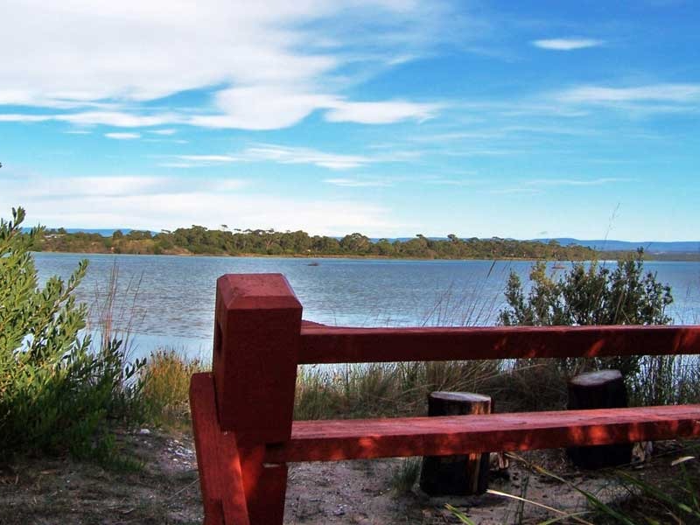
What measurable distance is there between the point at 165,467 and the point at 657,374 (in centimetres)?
422

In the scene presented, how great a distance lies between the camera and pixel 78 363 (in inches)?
180

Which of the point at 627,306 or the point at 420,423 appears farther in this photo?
the point at 627,306

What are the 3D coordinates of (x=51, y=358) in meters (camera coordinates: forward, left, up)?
(4.42, 1.79, -0.57)

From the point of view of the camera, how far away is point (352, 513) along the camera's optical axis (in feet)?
13.4

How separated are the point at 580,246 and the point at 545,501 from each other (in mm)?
4447

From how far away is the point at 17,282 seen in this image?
428 centimetres

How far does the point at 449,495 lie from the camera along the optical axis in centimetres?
432

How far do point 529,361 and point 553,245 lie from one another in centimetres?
244

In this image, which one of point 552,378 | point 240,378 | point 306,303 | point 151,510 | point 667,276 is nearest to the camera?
point 240,378

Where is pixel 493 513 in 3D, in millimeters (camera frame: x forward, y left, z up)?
(3961, -777, -1362)

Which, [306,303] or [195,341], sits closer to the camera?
[195,341]

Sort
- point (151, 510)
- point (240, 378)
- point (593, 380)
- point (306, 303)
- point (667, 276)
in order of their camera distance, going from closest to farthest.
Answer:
point (240, 378) → point (151, 510) → point (593, 380) → point (667, 276) → point (306, 303)

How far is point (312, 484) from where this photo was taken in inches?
182

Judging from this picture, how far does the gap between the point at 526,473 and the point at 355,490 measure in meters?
1.19

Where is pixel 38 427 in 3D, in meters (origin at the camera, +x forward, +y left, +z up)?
(4.12, 1.73, -0.92)

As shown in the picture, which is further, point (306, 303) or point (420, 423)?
point (306, 303)

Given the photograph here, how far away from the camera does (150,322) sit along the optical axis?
15.4 metres

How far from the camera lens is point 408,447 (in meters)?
1.93

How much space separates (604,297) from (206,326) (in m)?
9.62

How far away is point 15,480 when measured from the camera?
398cm

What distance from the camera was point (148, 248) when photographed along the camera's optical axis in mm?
37637

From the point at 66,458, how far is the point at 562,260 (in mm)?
5141
